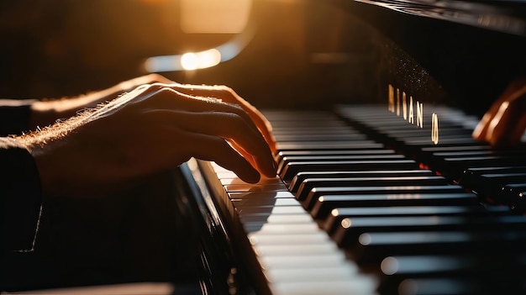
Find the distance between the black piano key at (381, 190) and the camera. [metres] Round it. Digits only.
0.49
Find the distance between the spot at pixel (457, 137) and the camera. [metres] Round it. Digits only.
0.55
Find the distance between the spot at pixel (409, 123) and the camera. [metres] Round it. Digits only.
0.58
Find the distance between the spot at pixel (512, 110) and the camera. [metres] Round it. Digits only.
0.48
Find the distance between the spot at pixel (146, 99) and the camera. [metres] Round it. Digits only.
0.53
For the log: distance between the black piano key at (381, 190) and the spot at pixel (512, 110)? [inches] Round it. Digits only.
3
